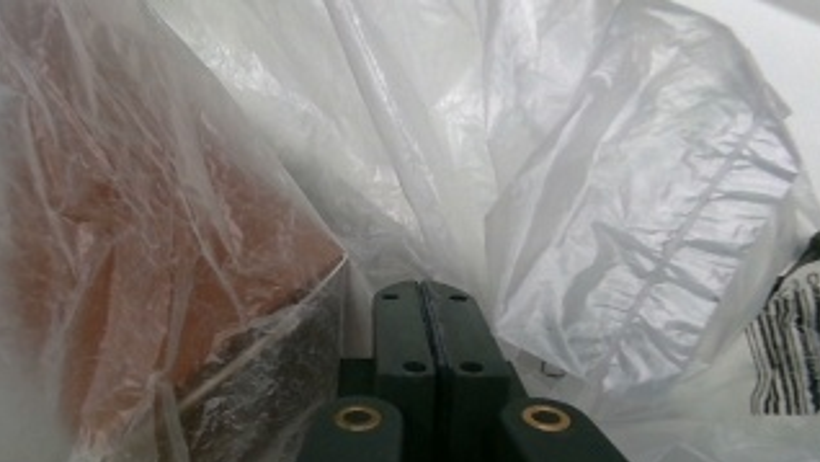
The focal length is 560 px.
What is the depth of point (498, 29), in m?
0.166
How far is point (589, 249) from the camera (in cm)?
13.6
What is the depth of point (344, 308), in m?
0.141
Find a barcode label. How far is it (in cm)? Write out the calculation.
Location: (798, 341)
Endpoints: (795, 261), (795, 414)
Apparent size = 414 - 261 = 153 px
Physical size ~ 3.5 cm
Distance = focal length * physical size / apparent size = 560 * 3.5 / 153 = 12.8 cm
